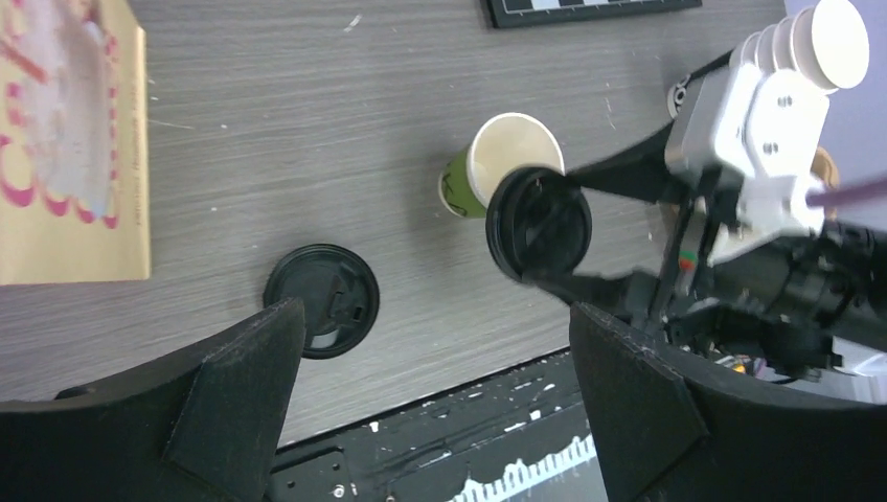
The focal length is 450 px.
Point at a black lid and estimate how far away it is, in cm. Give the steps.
Location: (321, 274)
Opposite edges: (290, 253), (360, 341)
Size in pixels = √((360 − 290)² + (341 − 253)²) = 112 px
Actual size ≈ 9.3 cm
Depth = focal length × actual size / size in pixels = 450 × 9.3 / 112 = 37.4 cm
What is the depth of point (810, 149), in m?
0.163
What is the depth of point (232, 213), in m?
0.393
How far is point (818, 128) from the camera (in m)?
0.166
